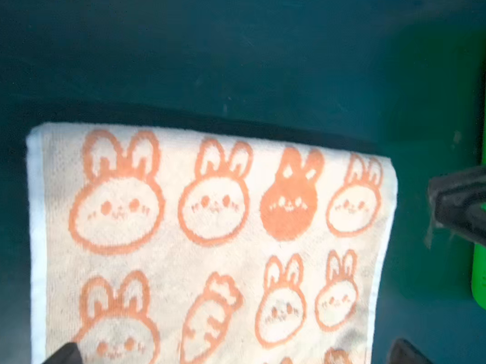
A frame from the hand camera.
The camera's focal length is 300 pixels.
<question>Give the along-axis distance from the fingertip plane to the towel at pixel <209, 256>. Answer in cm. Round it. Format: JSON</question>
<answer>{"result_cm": 8}</answer>
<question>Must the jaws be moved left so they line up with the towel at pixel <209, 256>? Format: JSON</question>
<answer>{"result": true}</answer>
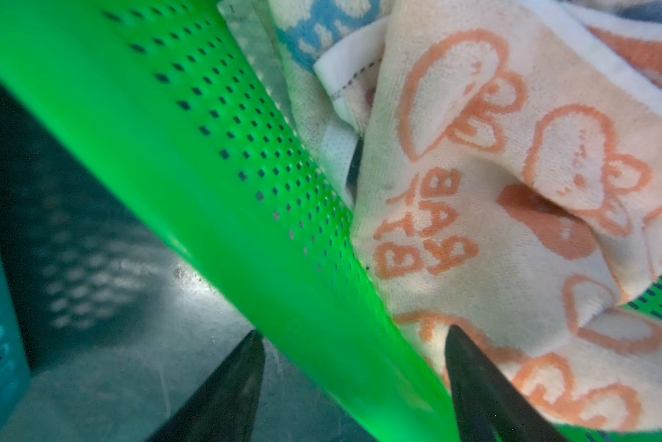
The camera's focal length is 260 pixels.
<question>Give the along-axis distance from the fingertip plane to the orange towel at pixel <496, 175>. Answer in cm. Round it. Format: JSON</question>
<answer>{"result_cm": 5}</answer>
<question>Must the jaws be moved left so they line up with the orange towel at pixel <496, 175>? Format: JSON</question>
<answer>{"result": false}</answer>
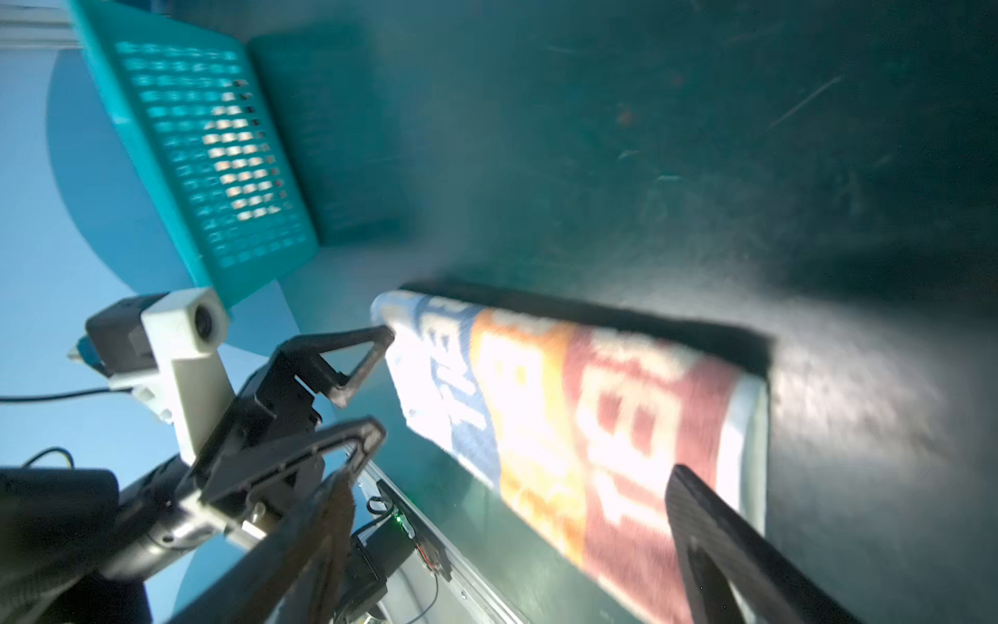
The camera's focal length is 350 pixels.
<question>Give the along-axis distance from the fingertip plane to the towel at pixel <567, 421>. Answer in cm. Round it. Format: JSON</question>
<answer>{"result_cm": 6}</answer>
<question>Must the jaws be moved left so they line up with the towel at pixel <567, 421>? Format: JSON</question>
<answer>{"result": false}</answer>
